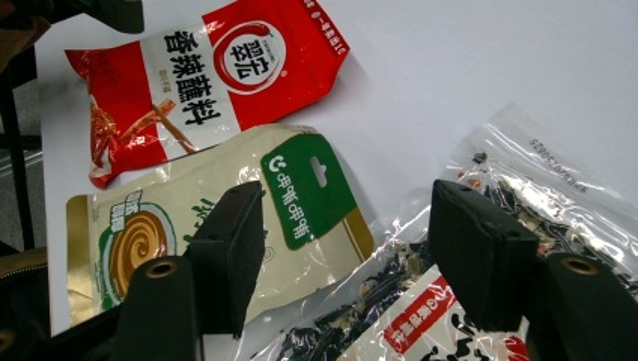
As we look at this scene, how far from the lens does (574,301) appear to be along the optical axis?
54 millimetres

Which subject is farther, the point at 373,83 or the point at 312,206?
the point at 373,83

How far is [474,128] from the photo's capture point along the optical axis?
228mm

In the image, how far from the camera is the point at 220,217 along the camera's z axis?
77 millimetres

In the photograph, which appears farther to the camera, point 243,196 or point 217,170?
point 217,170

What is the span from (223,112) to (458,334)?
21.4 cm

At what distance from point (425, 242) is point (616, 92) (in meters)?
0.186

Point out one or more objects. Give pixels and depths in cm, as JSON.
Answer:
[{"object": "red pouch", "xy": [217, 74], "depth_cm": 27.6}]

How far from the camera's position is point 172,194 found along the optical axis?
220 mm

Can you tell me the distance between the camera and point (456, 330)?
0.511 ft

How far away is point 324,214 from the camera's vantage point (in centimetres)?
18.3

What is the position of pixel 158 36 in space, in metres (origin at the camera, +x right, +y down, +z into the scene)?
(-0.144, -0.130, 0.294)

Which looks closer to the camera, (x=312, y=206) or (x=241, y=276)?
(x=241, y=276)

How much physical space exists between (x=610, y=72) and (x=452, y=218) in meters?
0.252

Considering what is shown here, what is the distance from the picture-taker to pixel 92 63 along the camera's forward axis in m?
0.276

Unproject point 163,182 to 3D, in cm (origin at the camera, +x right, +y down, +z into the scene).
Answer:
(-11.0, 0.2, 23.2)

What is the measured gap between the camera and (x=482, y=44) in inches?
10.45
